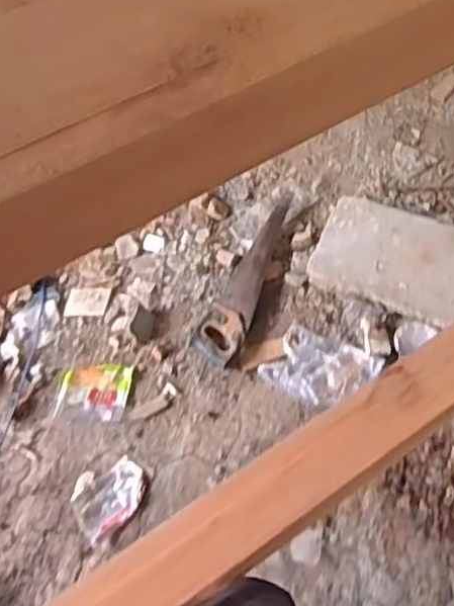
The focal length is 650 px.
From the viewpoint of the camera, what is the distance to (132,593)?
3.044 ft

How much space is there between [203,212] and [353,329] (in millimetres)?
529

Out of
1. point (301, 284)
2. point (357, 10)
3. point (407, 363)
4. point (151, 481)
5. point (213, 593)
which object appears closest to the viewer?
point (357, 10)

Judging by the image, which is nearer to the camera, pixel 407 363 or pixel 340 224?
pixel 407 363

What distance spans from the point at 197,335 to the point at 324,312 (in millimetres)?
316

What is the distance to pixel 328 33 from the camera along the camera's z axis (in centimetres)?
20.4

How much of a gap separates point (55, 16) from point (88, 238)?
3.21 inches

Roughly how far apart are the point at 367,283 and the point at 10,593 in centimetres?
98.3

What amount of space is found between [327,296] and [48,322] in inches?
27.80

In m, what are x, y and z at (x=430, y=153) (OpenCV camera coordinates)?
(0.579, -0.424, 1.773)

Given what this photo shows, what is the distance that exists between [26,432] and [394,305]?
2.960 feet

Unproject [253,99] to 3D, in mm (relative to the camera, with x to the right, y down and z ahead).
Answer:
(8, -66, 201)

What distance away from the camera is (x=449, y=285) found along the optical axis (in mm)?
1508

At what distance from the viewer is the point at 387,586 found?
1347 mm

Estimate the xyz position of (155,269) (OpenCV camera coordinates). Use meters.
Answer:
(-0.189, -0.095, 1.742)

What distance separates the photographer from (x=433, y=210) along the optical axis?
1.689 meters

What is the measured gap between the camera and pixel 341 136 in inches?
72.57

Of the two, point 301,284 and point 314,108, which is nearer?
point 314,108

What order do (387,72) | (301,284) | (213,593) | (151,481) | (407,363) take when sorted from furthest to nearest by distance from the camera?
(301,284) → (151,481) → (407,363) → (213,593) → (387,72)

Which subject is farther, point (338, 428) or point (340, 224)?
point (340, 224)

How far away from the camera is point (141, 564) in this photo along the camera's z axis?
0.944m

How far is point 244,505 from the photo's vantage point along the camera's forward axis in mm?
977

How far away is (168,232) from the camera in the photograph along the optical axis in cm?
178.7
